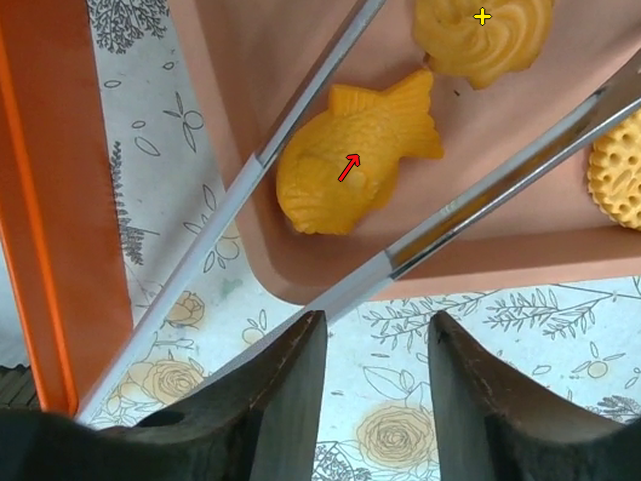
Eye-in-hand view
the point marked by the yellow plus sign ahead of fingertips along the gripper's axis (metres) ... 0.065
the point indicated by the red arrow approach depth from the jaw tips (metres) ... 0.046
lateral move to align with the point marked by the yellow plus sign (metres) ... 0.030 to the right
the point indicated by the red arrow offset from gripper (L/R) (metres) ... 0.006 to the left
